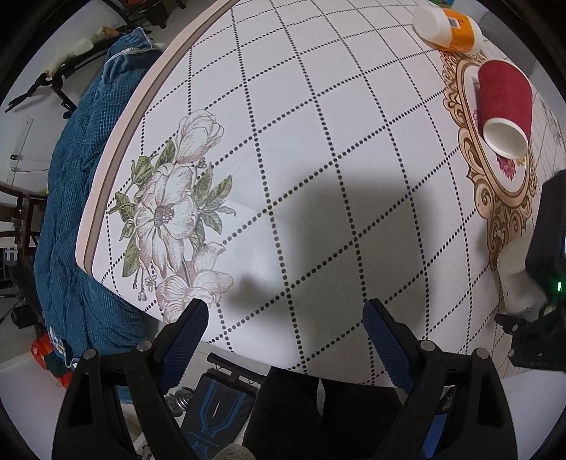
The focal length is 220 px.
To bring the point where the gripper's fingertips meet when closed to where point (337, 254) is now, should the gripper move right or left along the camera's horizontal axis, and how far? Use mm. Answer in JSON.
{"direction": "right", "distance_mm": 41}

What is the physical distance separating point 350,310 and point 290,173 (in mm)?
119

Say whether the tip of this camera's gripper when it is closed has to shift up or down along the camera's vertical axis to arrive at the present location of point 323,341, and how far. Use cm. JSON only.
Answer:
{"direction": "down", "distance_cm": 4.9}

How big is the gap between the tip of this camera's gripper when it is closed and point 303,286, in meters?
0.037

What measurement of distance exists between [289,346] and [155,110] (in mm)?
270

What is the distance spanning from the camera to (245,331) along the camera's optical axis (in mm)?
167

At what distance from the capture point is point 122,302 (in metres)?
0.693

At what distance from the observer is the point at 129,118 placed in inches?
6.92

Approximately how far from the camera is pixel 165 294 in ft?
0.559

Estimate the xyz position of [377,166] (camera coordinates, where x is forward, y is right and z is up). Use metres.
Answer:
(0.161, 0.078, 0.061)

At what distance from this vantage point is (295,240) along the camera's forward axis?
165mm

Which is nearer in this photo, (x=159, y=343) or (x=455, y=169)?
(x=159, y=343)

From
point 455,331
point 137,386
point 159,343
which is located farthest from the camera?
point 455,331

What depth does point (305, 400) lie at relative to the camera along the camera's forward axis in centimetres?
37.2

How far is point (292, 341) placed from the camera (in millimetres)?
164

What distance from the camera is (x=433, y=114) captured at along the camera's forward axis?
0.516 feet

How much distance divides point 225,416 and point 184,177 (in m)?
1.185

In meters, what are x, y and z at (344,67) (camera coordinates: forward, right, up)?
(0.162, 0.061, 0.175)

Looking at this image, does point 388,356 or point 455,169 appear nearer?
point 388,356

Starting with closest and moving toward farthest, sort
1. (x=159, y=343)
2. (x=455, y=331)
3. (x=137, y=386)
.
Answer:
(x=137, y=386), (x=159, y=343), (x=455, y=331)

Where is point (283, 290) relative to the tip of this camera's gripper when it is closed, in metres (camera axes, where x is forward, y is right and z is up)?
(0.035, 0.000, -0.004)

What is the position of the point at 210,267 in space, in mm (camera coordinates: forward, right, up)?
(169, -60, -22)

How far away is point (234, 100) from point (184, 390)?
4.554 feet

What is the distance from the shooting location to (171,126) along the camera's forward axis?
0.566ft

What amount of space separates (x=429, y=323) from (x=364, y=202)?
0.128 m

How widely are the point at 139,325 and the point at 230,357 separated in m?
0.477
